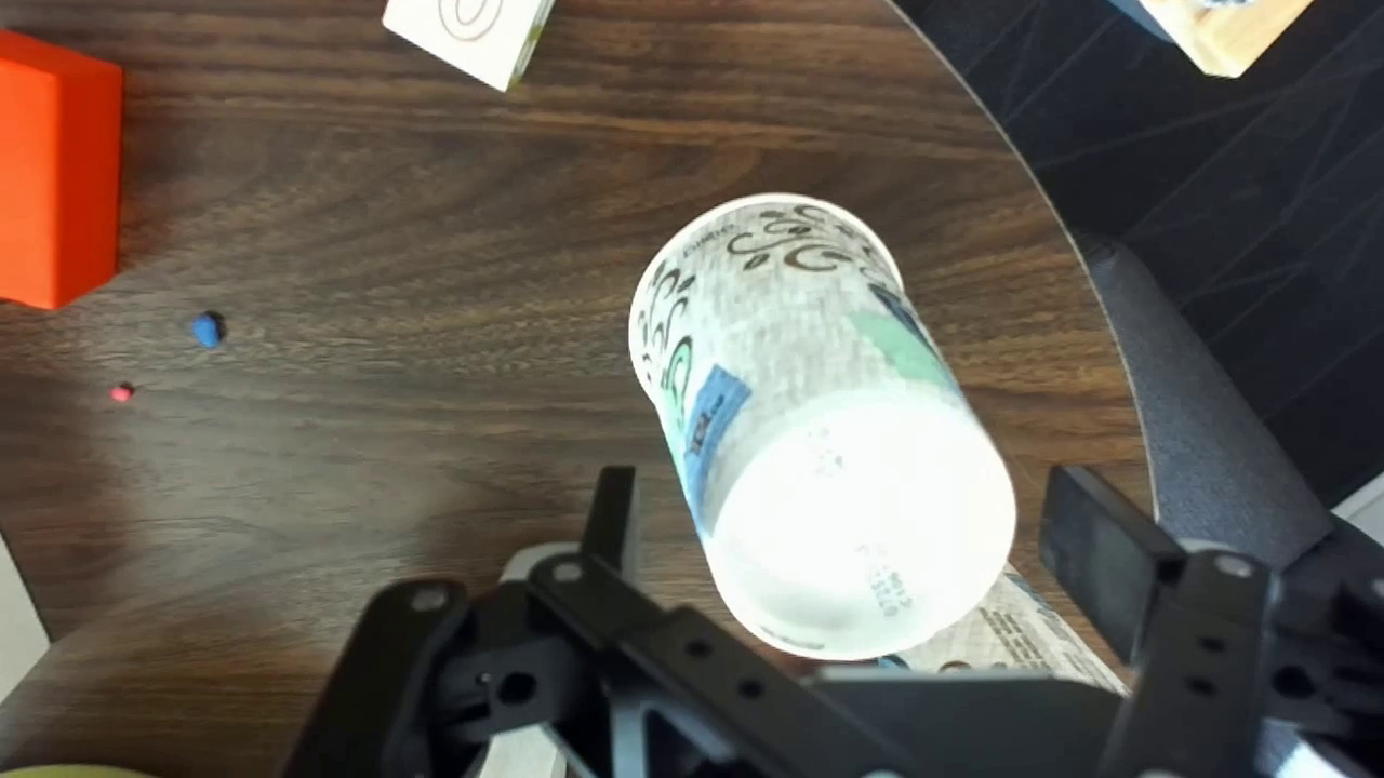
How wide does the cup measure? About 6 cm.
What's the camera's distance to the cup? About 15 cm.
